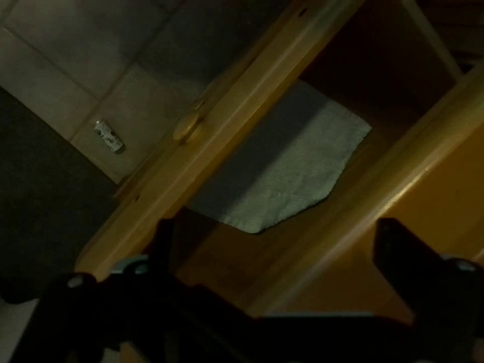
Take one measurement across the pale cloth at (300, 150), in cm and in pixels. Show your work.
Real size ≈ 23.8 cm
Opposite edges: (232, 226), (341, 105)
Apparent size = sqrt((341 - 232)^2 + (226 - 105)^2) = 163 px
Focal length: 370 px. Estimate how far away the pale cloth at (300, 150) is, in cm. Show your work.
Distance = focal length * real size / apparent size = 370 * 23.8 / 163 = 54.0 cm
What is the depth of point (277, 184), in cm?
55.3
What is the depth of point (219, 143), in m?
0.380
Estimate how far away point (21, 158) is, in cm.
110.0
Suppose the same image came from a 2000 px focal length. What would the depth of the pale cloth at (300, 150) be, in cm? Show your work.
Distance = focal length * real size / apparent size = 2000 * 23.8 / 163 = 292.0 cm
